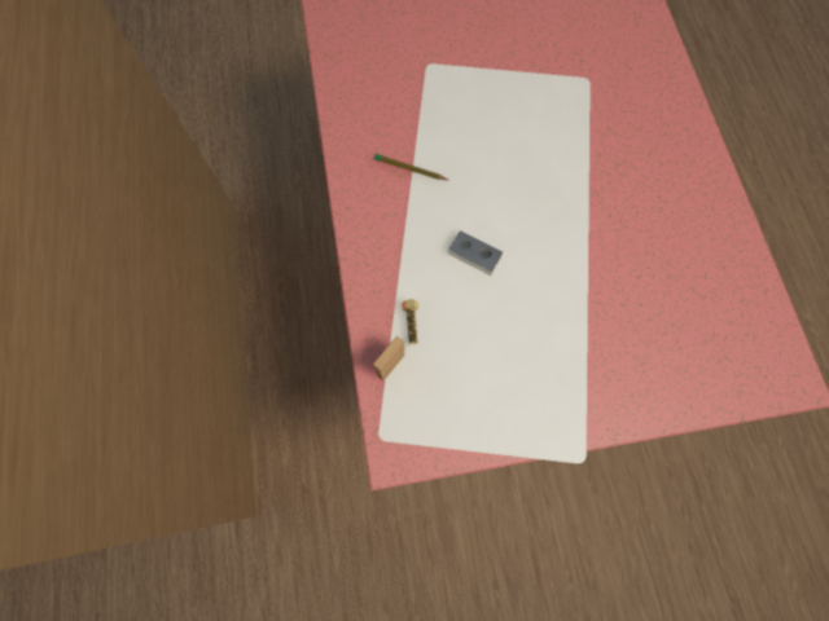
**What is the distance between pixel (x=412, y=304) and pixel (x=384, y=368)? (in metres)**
~0.102 metres

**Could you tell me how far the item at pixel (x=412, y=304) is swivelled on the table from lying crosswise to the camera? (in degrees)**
~85°

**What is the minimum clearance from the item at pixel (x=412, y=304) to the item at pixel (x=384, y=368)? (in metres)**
~0.013 metres

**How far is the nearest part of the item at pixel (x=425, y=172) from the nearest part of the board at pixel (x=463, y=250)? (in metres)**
~0.080 metres

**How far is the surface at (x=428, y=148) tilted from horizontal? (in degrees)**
~0°

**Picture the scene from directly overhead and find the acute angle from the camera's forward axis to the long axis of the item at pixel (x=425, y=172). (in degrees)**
~70°

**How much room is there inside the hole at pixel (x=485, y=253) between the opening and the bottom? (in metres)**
~0.012 metres

